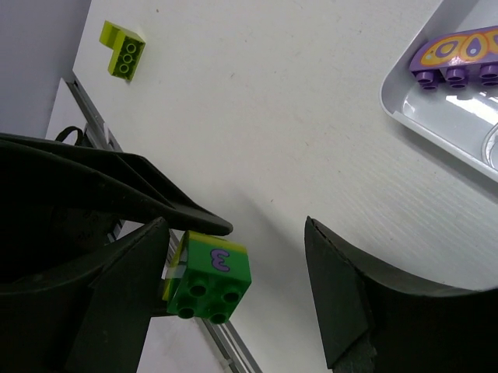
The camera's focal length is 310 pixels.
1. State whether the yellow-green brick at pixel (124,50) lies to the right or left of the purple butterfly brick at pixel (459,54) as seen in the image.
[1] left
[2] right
1
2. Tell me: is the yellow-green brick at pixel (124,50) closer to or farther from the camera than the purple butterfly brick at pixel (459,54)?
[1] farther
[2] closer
1
